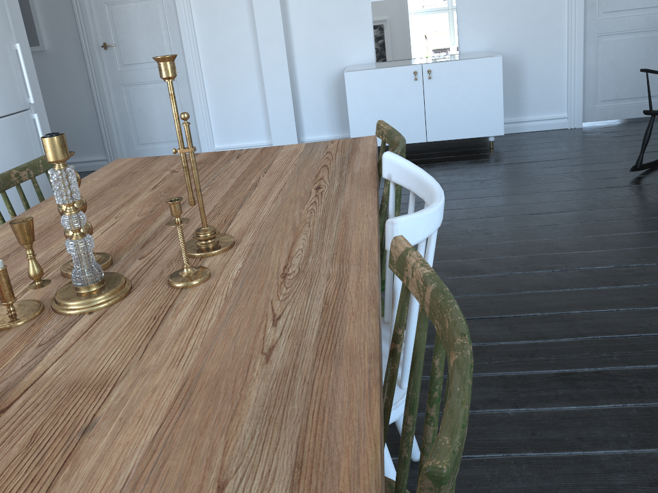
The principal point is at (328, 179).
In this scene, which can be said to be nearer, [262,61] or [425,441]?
[425,441]

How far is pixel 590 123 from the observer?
197 inches

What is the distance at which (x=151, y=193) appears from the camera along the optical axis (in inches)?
66.4

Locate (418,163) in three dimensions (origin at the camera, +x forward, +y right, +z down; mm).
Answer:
(4366, 692, -122)

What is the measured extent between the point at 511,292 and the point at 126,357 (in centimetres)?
182

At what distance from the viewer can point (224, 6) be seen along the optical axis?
487 cm

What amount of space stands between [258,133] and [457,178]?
6.68ft

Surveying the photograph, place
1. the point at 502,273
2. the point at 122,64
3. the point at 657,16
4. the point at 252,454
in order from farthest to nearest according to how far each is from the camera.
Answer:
1. the point at 122,64
2. the point at 657,16
3. the point at 502,273
4. the point at 252,454

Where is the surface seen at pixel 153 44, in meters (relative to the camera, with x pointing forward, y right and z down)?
(5.06, -1.57, -1.20)

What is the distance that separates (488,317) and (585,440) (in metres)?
0.67

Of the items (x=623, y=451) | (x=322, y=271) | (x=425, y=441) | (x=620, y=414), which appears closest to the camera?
(x=425, y=441)

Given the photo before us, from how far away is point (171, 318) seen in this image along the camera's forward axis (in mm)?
928

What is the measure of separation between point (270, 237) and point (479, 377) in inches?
38.7

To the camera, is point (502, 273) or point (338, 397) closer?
point (338, 397)

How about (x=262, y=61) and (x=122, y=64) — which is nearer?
(x=262, y=61)

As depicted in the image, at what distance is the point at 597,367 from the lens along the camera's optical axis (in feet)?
5.89

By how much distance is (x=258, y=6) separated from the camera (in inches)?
183

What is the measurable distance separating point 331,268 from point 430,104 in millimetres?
3549

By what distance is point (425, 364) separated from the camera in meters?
1.91

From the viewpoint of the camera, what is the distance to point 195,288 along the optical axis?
1.03 m

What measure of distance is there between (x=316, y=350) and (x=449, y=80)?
382 centimetres

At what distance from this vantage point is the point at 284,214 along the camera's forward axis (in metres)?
1.36

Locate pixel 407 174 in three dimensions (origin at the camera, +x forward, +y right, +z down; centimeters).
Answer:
(125, 17, -1)
